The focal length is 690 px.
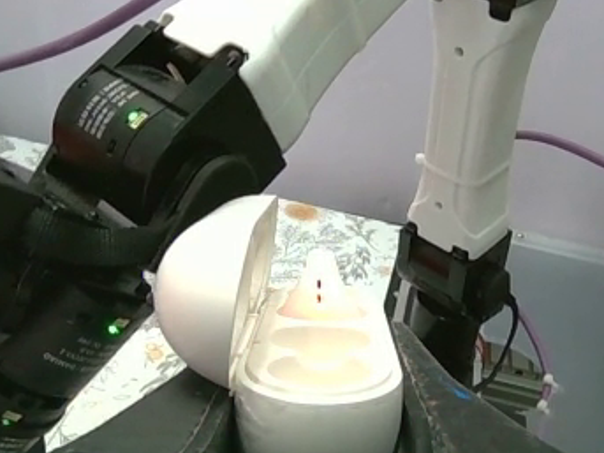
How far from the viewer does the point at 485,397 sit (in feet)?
1.92

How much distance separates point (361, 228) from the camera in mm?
816

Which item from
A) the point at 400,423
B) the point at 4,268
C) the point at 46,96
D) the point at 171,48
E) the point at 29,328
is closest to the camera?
the point at 400,423

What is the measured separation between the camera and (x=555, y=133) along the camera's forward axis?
78.9 cm

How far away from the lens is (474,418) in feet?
0.29

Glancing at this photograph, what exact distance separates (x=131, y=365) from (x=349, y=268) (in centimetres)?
26.3

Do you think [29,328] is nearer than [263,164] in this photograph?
Yes

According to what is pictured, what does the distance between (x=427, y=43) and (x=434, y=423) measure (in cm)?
73.8

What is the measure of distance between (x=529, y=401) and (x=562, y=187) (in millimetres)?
335

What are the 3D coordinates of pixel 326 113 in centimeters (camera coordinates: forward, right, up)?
(84.3, 3.1, 13.6)

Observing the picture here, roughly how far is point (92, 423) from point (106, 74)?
0.32 m

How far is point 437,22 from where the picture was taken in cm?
42.7

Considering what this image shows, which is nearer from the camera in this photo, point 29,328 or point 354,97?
point 29,328

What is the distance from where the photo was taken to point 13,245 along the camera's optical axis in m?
0.23

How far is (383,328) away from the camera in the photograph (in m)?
0.12

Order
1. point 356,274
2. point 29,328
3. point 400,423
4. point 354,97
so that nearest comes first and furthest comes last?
point 400,423, point 29,328, point 356,274, point 354,97

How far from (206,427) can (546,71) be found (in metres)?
0.76

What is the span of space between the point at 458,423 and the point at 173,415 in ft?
0.12

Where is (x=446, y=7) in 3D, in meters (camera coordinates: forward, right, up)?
(0.416, 0.087, 0.131)

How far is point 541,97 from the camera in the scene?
0.77 m

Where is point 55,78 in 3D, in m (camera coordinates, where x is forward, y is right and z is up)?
(0.909, -0.318, 0.191)

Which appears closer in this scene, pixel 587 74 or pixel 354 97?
pixel 587 74

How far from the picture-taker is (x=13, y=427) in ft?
0.90
